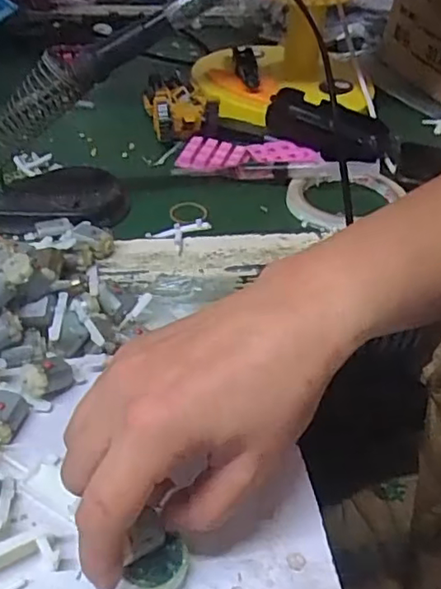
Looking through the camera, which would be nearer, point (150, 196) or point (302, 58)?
point (150, 196)

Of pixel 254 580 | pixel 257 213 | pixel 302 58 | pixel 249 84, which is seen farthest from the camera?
pixel 302 58

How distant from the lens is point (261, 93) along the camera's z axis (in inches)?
23.79

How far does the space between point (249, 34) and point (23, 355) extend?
0.63 metres

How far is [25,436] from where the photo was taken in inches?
12.35

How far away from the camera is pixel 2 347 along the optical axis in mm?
337

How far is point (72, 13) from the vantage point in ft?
2.65

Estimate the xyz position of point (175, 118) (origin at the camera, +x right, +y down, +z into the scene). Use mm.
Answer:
(-42, -161, 555)

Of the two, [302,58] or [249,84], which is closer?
[249,84]

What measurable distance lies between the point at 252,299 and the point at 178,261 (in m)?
0.17

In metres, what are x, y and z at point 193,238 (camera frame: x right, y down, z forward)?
(-0.020, -0.040, 0.434)

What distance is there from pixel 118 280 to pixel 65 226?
0.212ft

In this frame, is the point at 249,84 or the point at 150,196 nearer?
the point at 150,196

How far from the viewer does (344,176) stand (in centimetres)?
52.7

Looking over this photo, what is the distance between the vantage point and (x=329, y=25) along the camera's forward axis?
75.9 centimetres

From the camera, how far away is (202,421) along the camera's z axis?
21.3 centimetres

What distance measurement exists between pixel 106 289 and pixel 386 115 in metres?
0.41

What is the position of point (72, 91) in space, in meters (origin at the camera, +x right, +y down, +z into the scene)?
(-0.100, -0.136, 0.403)

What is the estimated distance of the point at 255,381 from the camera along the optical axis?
22.2 centimetres

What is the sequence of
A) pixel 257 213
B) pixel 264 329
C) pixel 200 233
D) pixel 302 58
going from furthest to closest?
pixel 302 58 > pixel 257 213 > pixel 200 233 > pixel 264 329

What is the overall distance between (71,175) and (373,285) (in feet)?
1.04

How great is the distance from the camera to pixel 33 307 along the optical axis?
1.150 ft

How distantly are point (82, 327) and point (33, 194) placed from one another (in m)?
0.17
